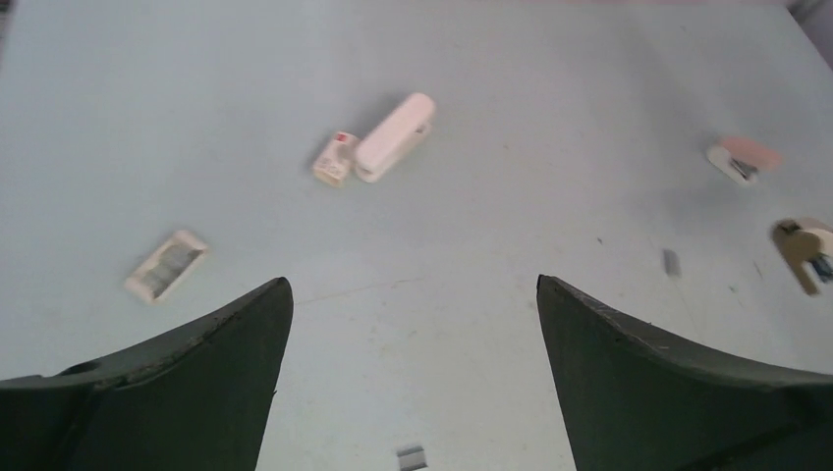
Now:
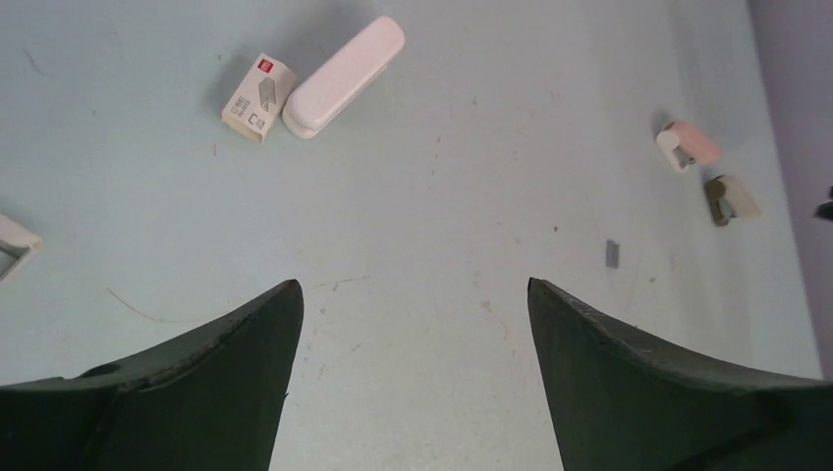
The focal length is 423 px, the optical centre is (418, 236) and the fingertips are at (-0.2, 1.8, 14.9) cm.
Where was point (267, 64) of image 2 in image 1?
[342, 136]
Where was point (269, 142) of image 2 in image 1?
[346, 187]
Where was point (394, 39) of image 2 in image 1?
[425, 106]
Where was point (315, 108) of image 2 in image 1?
[371, 156]
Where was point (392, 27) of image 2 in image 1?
[423, 98]
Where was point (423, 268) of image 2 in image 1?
[468, 273]
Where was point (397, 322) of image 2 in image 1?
[446, 315]
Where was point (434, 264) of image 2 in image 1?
[478, 270]
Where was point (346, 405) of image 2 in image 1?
[404, 381]
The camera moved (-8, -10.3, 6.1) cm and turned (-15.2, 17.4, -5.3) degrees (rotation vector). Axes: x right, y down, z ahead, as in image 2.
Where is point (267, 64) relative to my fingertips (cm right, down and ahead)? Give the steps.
Match in image 1: (342, 136)
Lens distortion: small
With the camera's turn undone = (342, 136) rotated by (15.2, -17.4, 5.3) degrees = (196, -30)
Disparity in y = -30 - 64 = -94 px
Pixels from centre = -30 - 236 = -266 px
Depth = (focal length * move down - pixels from centre * move ahead) / disparity = (423 * (-10.3) - (-266) * 6.1) / (-94) = (-4356.9 - (-1622.6)) / (-94) = -2734.3 / (-94) = 29.1 cm
Right of the camera ≈ -10.5 cm
Down from the camera ≈ -12.0 cm
From the fingertips = (right, down, depth) - fingertips = (-10.5, -12.0, 29.1) - (-0.2, 1.8, 14.9) = (-10.3, -13.8, 14.2) cm
Would the fingertips close on that exact spot? no
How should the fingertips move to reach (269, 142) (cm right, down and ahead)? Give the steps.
Match in image 1: (346, 187)
Lens distortion: small
With the camera's turn undone = (346, 187) rotated by (15.2, -17.4, 5.3) degrees = (201, 39)
Disparity in y = 39 - 142 = -103 px
Pixels from centre = 39 - 236 = -197 px
Depth = (focal length * move down - pixels from centre * move ahead) / disparity = (423 * (-10.3) - (-197) * 6.1) / (-103) = (-4356.9 - (-1201.7)) / (-103) = -3155.2 / (-103) = 30.6 cm
Right of the camera = (x - centre x) * depth / focal length = (269 - 418) * 30.6 / 423 = -10.8 cm
Down from the camera = (y - centre y) * depth / focal length = (142 - 236) * 30.6 / 423 = -6.8 cm
From the fingertips = (right, down, depth) - fingertips = (-10.8, -6.8, 30.6) - (-0.2, 1.8, 14.9) = (-10.6, -8.6, 15.7) cm
Would the fingertips close on that exact spot? no
